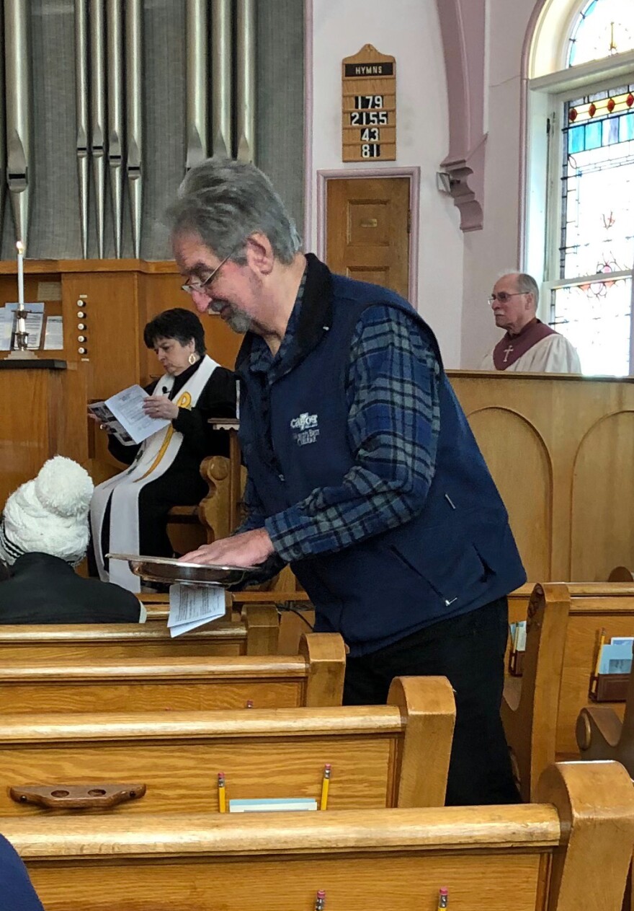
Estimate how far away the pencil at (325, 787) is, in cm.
138.8
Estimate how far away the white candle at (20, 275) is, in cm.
496.1
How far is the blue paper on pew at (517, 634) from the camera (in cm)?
276.6
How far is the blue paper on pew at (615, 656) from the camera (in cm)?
234.8
